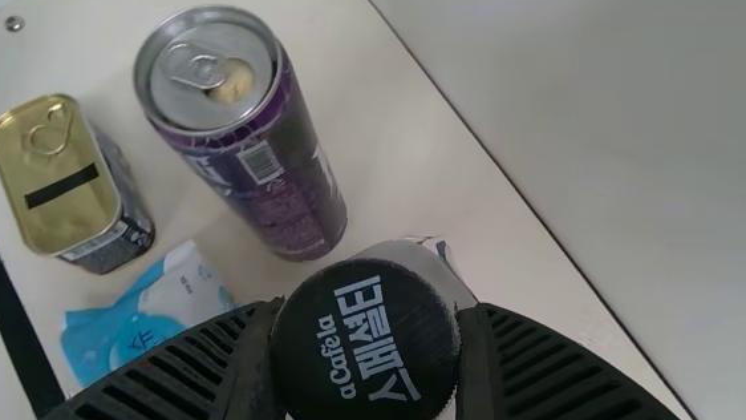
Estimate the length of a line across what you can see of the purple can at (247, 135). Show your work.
Real size ≈ 5.2 cm
Edges: (203, 178), (298, 87)
Apparent size = sqrt((298 - 203)^2 + (178 - 87)^2) = 132 px
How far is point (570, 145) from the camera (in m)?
0.264
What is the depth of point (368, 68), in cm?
35.9
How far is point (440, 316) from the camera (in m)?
0.099
